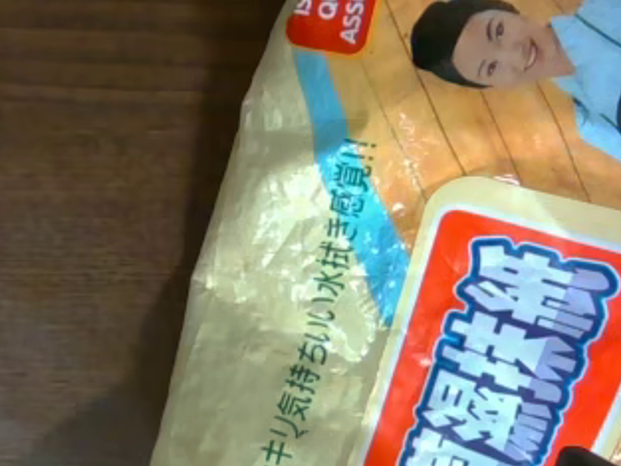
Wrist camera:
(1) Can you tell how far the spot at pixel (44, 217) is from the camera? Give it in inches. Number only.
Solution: 6
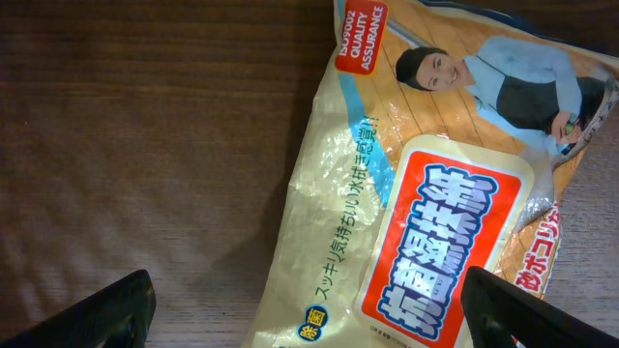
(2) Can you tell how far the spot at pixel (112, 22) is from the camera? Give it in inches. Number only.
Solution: 6
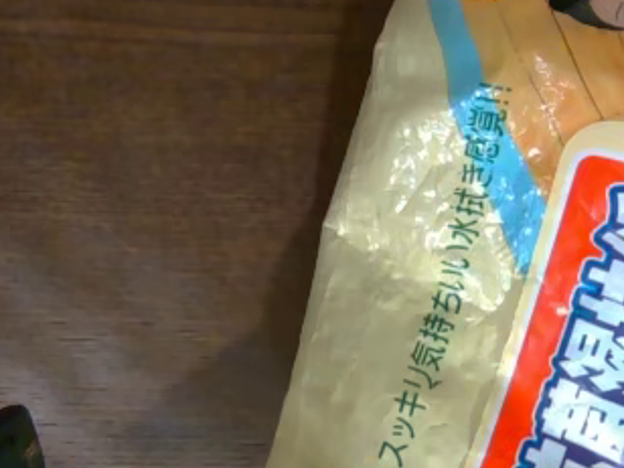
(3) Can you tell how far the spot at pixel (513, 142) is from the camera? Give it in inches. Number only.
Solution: 5
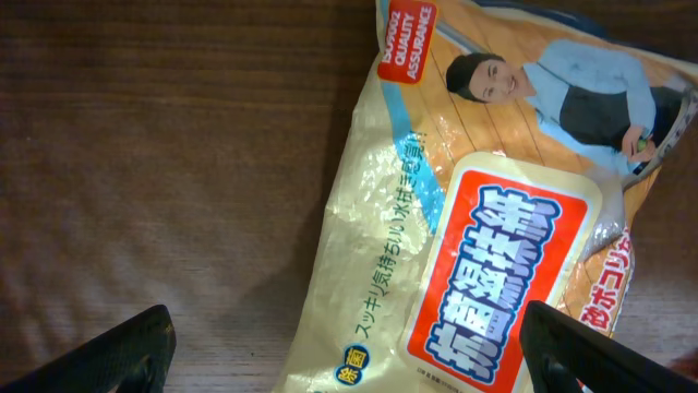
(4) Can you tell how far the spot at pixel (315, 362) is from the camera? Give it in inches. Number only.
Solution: 6
